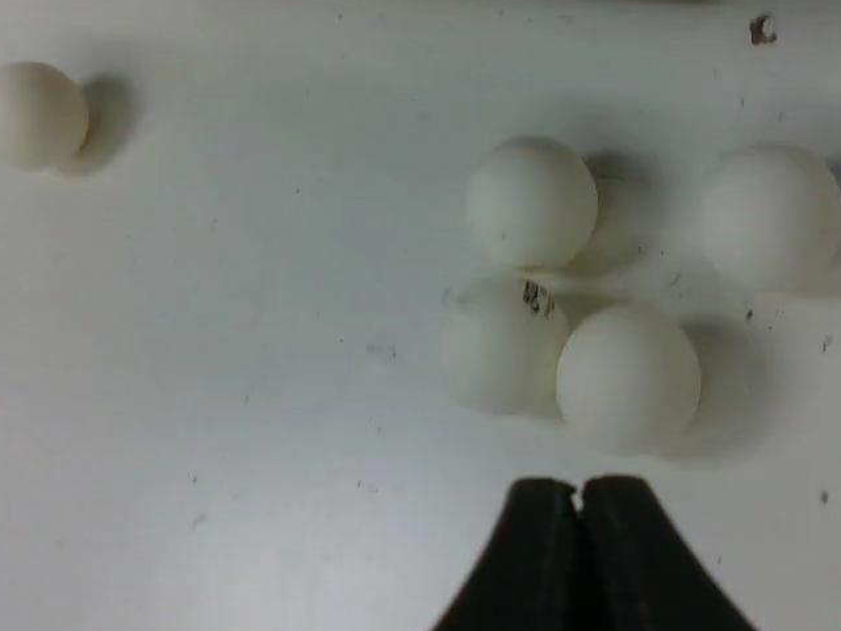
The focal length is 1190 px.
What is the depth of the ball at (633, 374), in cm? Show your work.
Physical size: about 4.0 cm
Opposite edges: (569, 422), (686, 335)
Size in the image = sqrt((686 - 569)^2 + (422 - 335)^2) = 146 px
Distance = focal length * physical size / size in the image = 1190 * 4.0 / 146 = 32.6 cm
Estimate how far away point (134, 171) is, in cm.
45.6
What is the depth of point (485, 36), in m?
0.410
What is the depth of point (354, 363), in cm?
39.4
